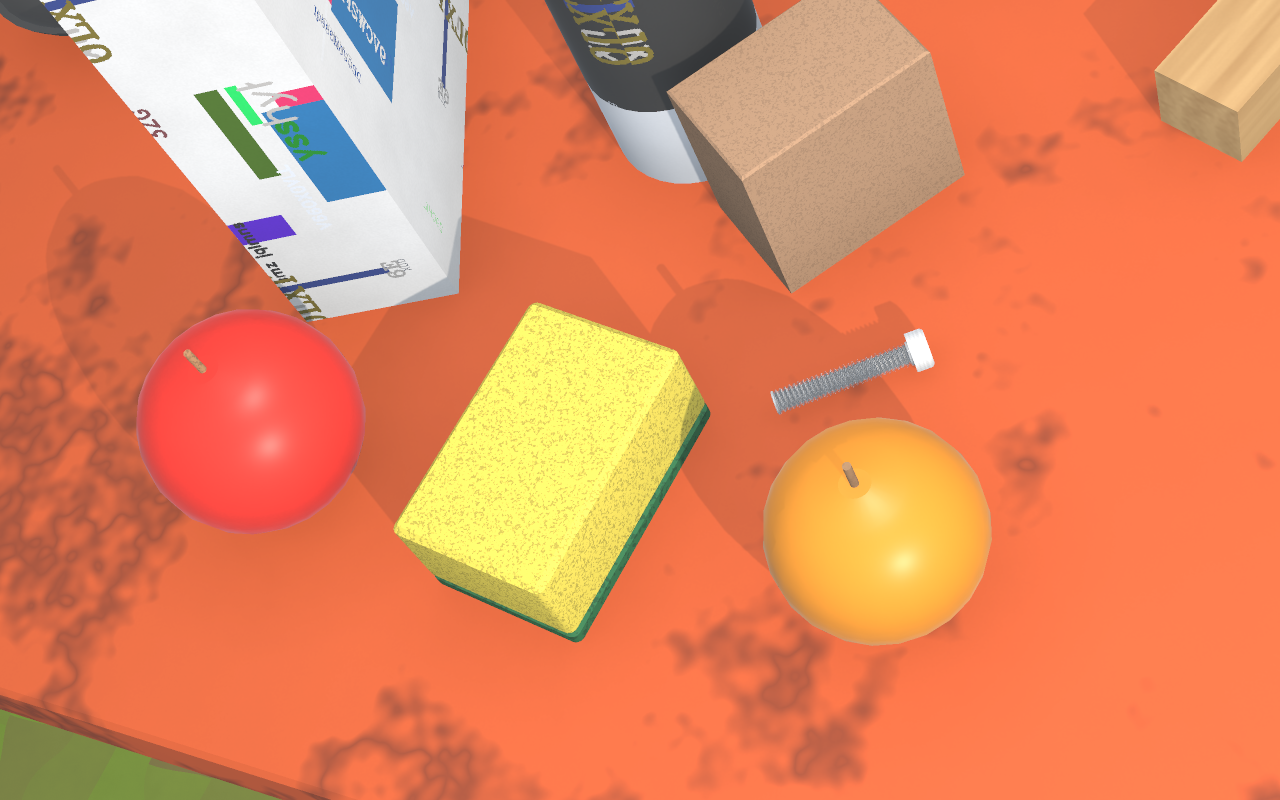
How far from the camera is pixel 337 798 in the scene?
60.7cm

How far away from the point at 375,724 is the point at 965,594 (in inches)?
7.34

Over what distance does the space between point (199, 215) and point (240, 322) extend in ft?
0.416

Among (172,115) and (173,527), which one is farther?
(173,527)

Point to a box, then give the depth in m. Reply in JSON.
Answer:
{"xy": [819, 132], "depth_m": 0.597}

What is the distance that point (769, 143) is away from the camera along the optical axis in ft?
1.958

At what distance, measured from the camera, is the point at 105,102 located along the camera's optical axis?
786 mm

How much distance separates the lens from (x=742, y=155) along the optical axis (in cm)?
59.8

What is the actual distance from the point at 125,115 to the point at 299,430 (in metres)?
0.224

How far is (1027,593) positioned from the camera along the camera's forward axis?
0.573 metres

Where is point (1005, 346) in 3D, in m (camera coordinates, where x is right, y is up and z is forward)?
(0.111, 0.016, 0.614)

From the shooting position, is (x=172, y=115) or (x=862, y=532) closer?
(x=862, y=532)

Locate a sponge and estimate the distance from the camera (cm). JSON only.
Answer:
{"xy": [555, 470], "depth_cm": 59.4}

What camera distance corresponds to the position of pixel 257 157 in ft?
2.035

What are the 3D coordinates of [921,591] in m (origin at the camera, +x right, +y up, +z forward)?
(0.075, -0.051, 0.537)

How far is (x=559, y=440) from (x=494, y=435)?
2.1cm

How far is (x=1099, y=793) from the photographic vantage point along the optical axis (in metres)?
0.539

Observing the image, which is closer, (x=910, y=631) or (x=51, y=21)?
(x=910, y=631)

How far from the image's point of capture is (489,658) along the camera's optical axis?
614 mm
